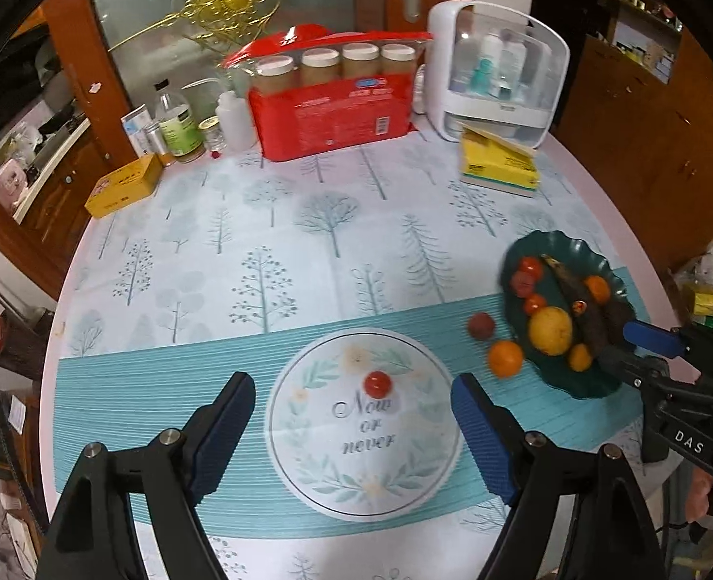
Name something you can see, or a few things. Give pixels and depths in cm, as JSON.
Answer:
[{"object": "small red tomato", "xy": [378, 383], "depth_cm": 27.2}]

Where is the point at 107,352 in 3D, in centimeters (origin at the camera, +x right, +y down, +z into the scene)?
(-35.3, 8.6, 30.7)

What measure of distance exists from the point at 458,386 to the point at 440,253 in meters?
0.289

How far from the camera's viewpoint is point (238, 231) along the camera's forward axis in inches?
15.89

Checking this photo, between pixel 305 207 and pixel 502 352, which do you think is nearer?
pixel 502 352

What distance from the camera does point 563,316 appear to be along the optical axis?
0.868 ft

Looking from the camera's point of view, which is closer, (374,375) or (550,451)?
(550,451)

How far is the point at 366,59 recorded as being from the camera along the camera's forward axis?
0.356 meters

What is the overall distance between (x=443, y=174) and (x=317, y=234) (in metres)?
0.240

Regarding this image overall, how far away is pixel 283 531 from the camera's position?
213 mm

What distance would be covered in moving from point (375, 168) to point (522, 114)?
0.307 meters

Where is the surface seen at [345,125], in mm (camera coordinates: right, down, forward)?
(-17, -280, 452)

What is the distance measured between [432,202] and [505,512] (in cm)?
41.5

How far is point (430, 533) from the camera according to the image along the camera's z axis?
21.0 cm

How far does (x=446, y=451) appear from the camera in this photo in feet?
0.834

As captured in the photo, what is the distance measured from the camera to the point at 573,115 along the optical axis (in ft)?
4.627

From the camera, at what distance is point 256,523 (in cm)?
21.6

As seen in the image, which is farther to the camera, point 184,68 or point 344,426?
point 184,68
